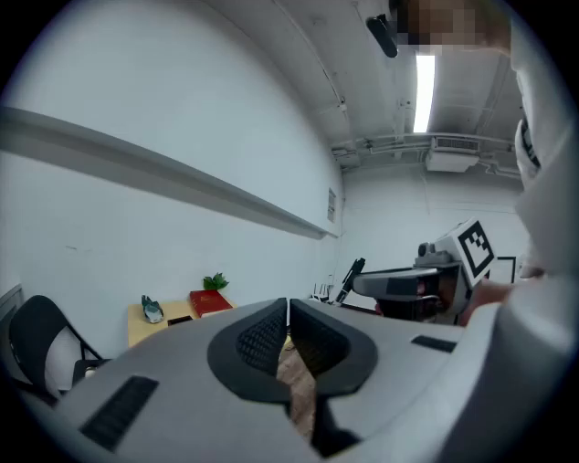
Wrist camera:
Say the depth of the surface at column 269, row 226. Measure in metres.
I'd say 1.349 metres.
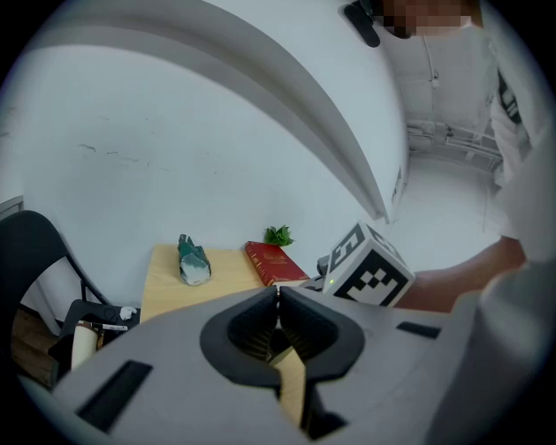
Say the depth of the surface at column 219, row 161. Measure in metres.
I'd say 0.435 metres.
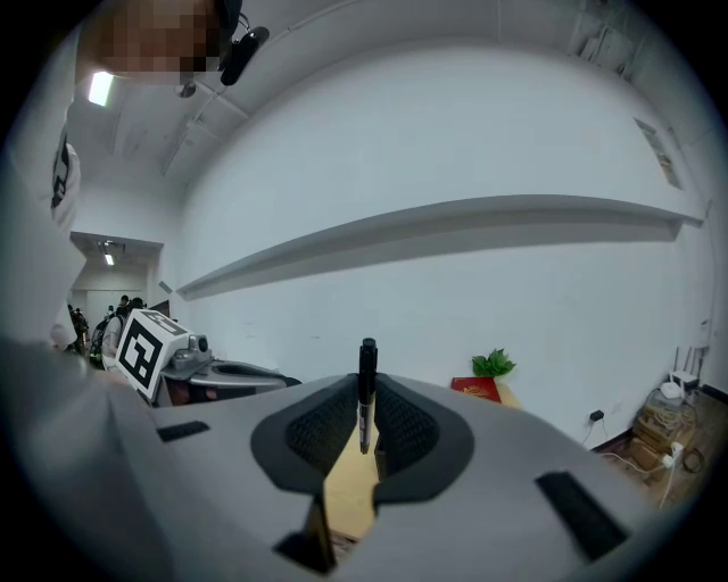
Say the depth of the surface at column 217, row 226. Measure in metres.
I'd say 1.102 metres.
